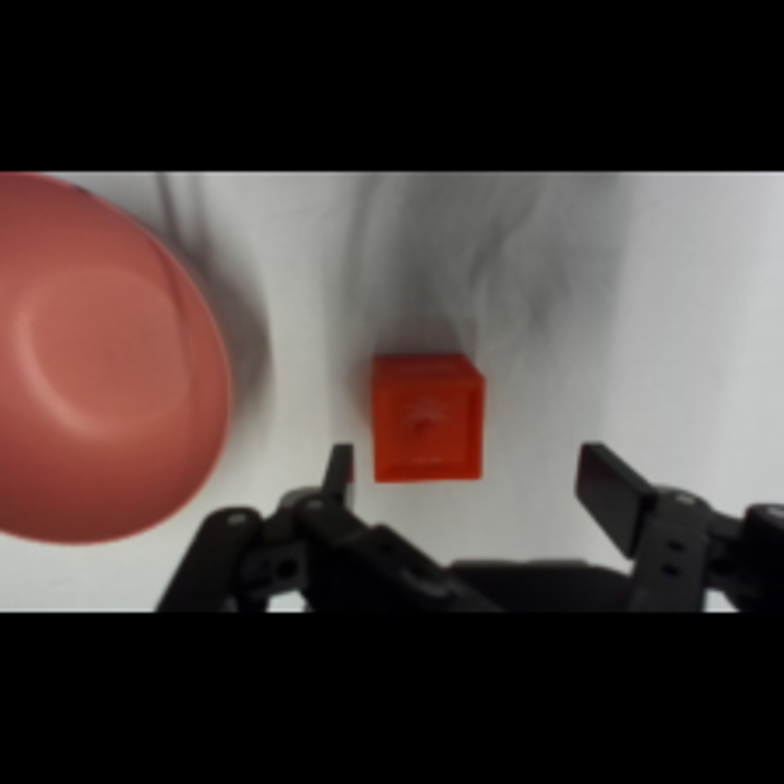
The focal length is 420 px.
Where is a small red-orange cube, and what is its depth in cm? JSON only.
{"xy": [425, 418], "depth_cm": 20.5}
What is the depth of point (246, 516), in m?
0.103
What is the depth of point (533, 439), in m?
0.263
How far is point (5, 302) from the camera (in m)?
0.225
